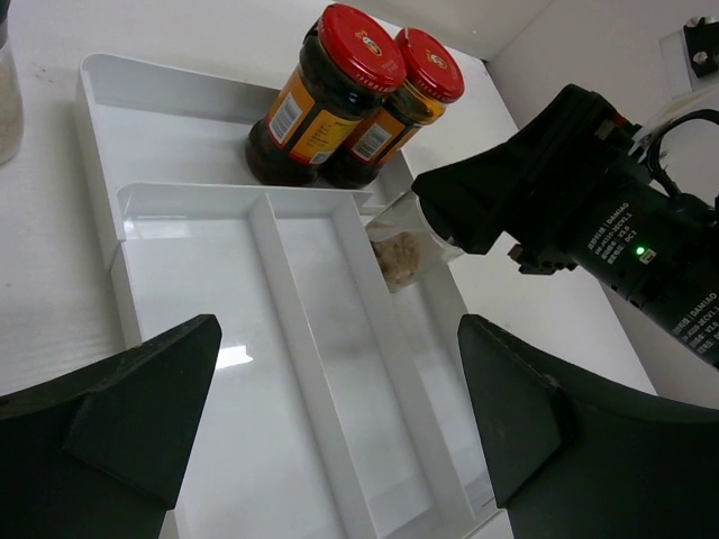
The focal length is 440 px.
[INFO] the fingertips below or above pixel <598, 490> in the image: Above
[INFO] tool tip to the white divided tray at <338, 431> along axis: 16 millimeters
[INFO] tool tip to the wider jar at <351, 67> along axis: 182 millimeters
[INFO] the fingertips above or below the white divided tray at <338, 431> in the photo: Above
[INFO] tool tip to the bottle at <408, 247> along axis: 148 millimeters
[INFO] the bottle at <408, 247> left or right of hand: Right
